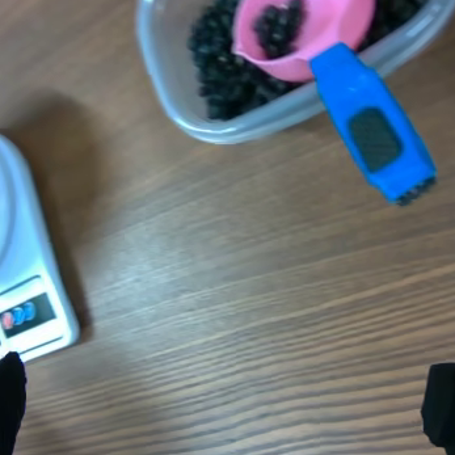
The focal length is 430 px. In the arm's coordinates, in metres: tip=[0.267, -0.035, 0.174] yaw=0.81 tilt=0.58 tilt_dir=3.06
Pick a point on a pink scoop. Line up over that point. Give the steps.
Pink scoop: pixel (294, 29)
Where the gripper would land: (346, 286)
Gap right in the image: about -0.025 m
Gap up in the image: about 0.153 m
Image right, in the arm's axes = (cos(yaw), sin(yaw)) = (cos(0.81), sin(0.81)) = (0.689, 0.724)
Image up, in the arm's axes = (-sin(yaw), cos(yaw)) = (-0.724, 0.689)
Move = gap right * image right + gap up * image up = -0.025 * (0.689, 0.724) + 0.153 * (-0.724, 0.689) = (-0.128, 0.087) m
Target = tip + move = (0.267, -0.035) + (-0.128, 0.087) = (0.139, 0.052) m
Length of the move = sqrt((-0.128)^2 + 0.087^2) = 0.155 m
Lined up before the move (within 0.02 m)? 0.155 >= 0.02, so no
